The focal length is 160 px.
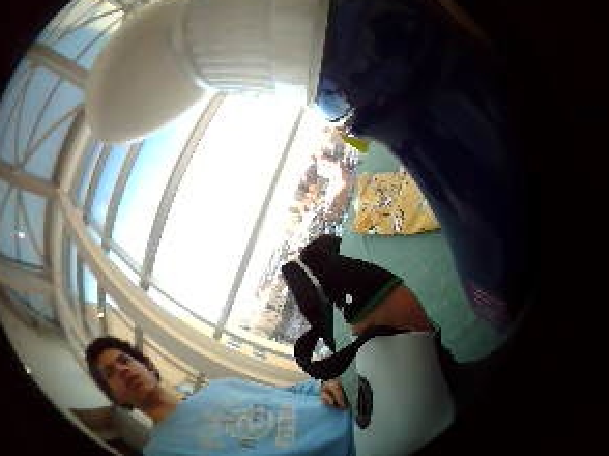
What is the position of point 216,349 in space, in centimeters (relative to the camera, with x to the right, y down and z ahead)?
(-74.1, 116.7, 113.9)

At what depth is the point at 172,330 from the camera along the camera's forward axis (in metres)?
1.034

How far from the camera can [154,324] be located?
92.6 cm

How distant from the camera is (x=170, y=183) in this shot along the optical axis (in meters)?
1.341

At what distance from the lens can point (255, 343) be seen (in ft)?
4.877

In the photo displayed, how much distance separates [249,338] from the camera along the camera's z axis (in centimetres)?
150.8

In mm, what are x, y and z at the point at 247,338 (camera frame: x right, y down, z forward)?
(-559, 1243, 1496)

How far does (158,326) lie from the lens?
933 mm

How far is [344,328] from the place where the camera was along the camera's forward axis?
1.225 feet

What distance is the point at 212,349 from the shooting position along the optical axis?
3.686 feet

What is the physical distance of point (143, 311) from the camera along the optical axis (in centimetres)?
94.0
